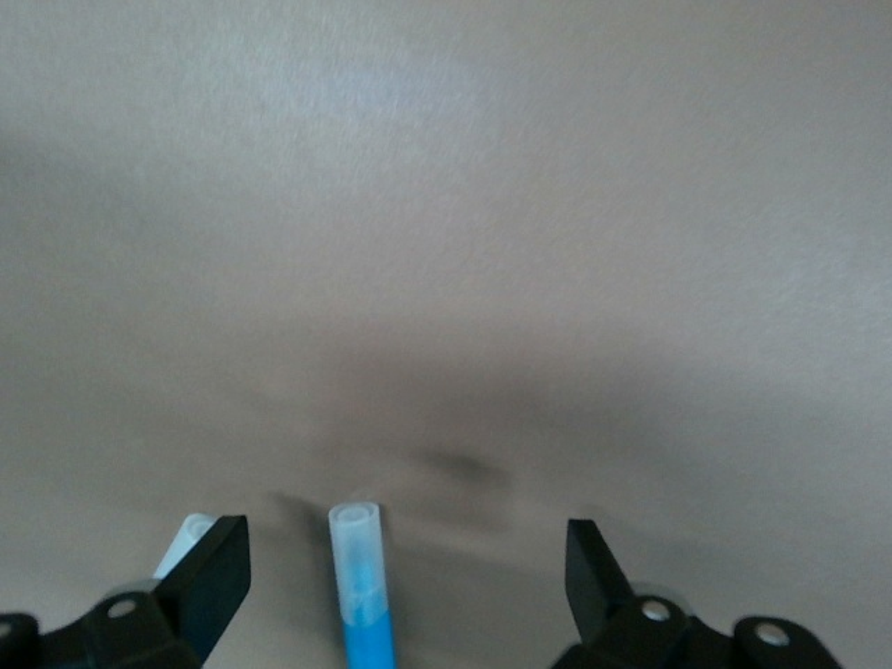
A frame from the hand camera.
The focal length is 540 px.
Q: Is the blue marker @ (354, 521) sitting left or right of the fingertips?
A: Left.
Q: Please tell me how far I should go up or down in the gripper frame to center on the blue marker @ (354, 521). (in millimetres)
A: Up: 2 millimeters.
